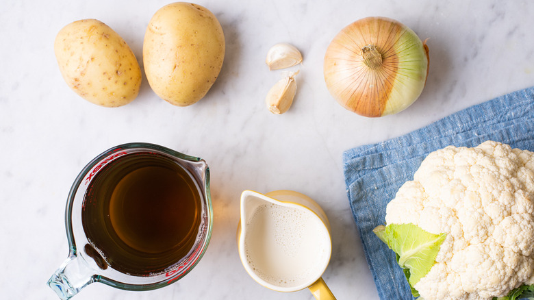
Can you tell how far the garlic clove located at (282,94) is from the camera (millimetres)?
449 millimetres
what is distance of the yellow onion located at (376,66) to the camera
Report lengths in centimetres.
40.7 centimetres
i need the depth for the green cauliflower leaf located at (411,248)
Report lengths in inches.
15.7 inches
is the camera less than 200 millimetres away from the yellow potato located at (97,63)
no
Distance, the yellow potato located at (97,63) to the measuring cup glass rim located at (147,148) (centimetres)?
9.3 centimetres
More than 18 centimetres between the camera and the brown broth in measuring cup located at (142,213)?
yes
